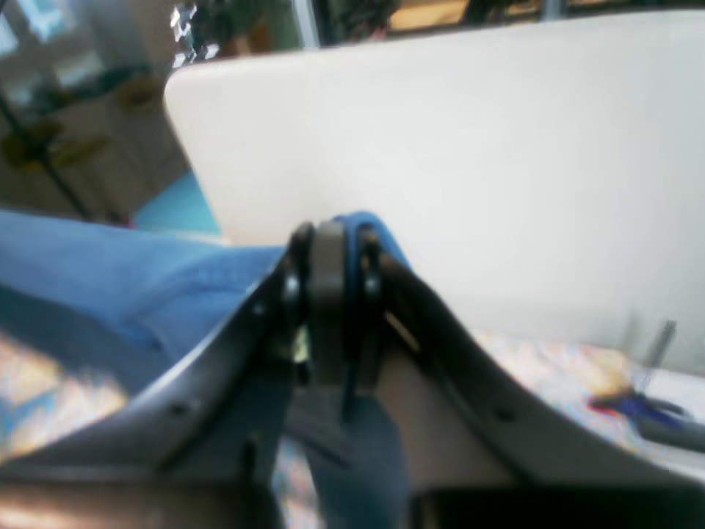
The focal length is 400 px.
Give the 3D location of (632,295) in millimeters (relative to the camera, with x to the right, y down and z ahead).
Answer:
(360, 40, 527)

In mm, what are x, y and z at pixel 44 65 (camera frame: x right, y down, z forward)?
(-1582, -1023, 1999)

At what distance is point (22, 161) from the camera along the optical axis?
6.524 feet

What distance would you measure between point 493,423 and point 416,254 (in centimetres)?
54.7

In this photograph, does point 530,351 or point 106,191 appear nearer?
point 530,351

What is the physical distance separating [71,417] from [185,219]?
56.7cm

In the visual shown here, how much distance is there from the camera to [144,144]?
2.444 m

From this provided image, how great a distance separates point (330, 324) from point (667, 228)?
50.6cm

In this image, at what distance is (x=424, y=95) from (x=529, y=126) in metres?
0.115

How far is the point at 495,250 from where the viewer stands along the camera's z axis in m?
0.546

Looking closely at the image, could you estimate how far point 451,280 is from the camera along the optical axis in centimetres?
61.0

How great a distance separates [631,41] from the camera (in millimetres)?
354

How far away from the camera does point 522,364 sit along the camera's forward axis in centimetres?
62.3

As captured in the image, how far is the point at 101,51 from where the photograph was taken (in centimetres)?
219.1

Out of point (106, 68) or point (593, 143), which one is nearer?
point (593, 143)

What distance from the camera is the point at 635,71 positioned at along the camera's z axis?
0.366m

